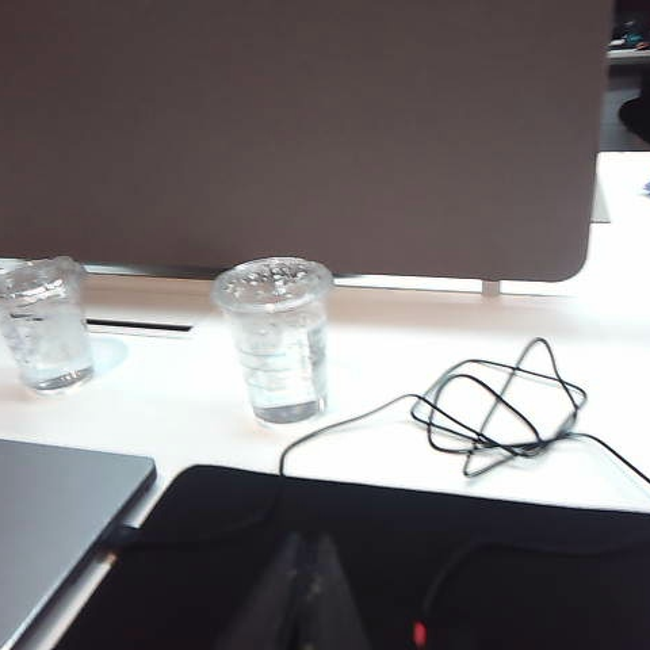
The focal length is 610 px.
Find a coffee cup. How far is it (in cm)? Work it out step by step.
Position in the image: (276, 339)
Opposite edges: (272, 257), (272, 423)
Span in pixels = 423 − 257 = 166 px
Physical span ≈ 13.7 cm
Distance from the camera = focal length × physical span / span in pixels = 610 × 13.7 / 166 = 50.3 cm
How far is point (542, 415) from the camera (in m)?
0.512
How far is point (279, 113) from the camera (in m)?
0.663
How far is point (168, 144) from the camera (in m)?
0.714
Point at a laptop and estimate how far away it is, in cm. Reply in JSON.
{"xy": [10, 528], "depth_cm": 40.7}
